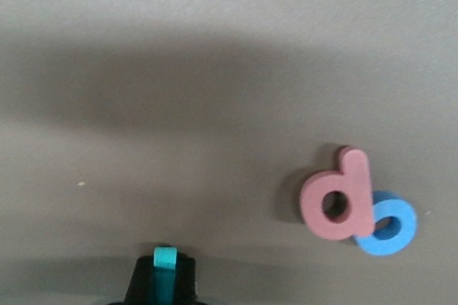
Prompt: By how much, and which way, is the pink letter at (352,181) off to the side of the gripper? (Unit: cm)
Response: 6.9 cm right

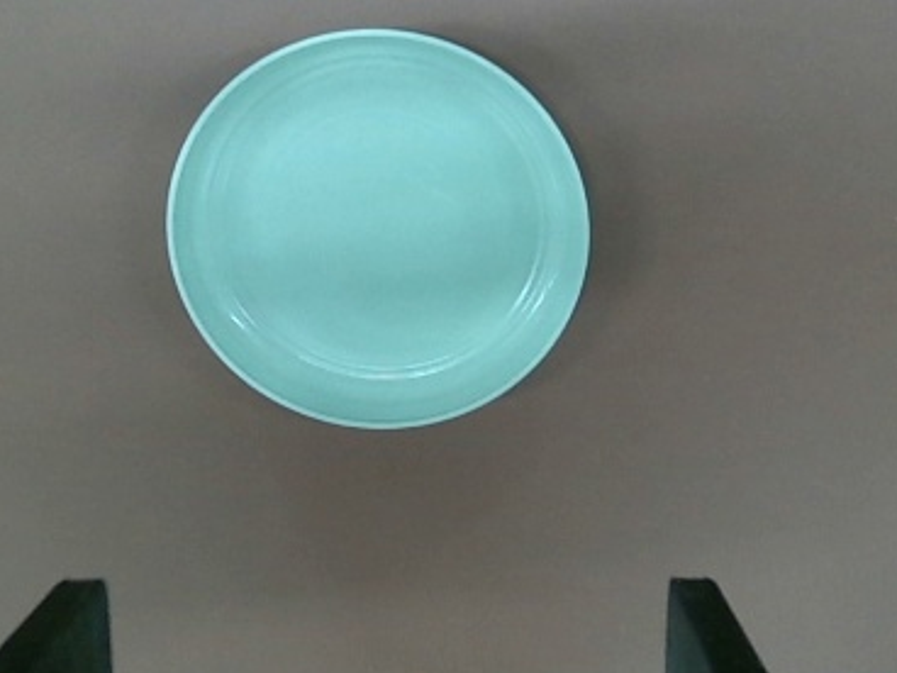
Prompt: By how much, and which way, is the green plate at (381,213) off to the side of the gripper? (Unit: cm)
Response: 2.4 cm left

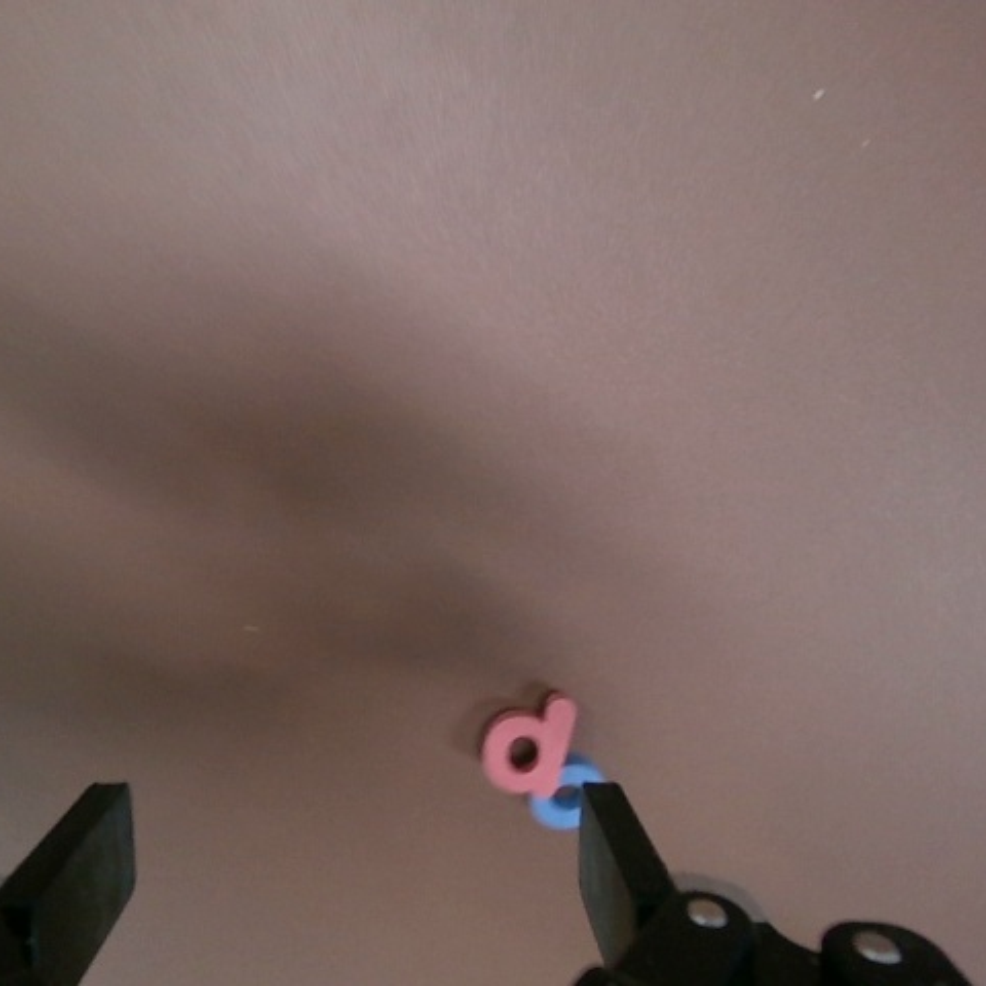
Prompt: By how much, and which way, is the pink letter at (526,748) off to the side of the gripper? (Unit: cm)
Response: 4.9 cm right

